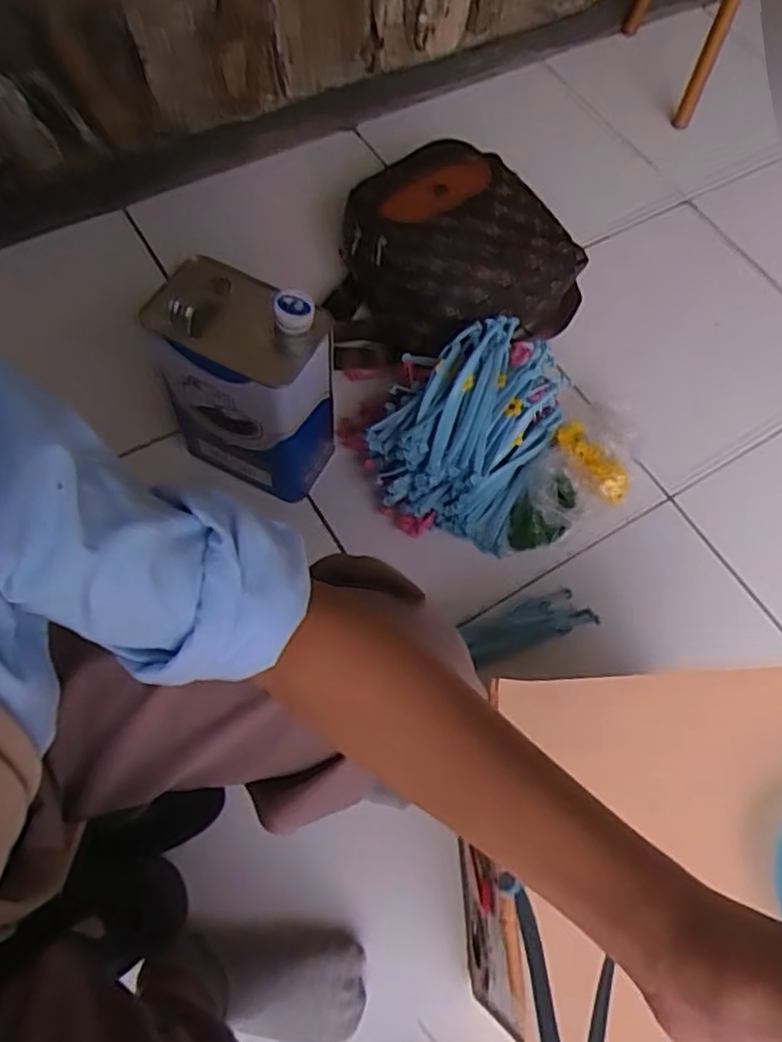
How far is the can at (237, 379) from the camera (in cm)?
75.6
